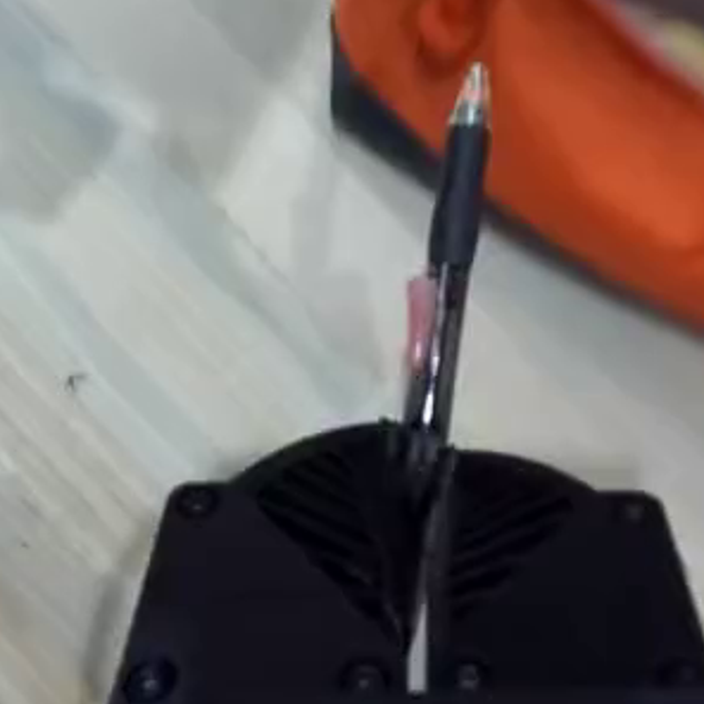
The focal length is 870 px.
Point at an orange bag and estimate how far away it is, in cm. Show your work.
Pixel: (631, 172)
Opposite edges: (576, 258), (680, 76)
Apparent size = sqrt((680 - 576)^2 + (258 - 76)^2) = 210 px
Actual size ≈ 7.0 cm
Depth = focal length * actual size / apparent size = 870 * 7.0 / 210 = 29.0 cm
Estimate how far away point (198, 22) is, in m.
0.335
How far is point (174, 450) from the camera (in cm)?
32.6
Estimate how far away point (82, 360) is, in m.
0.325
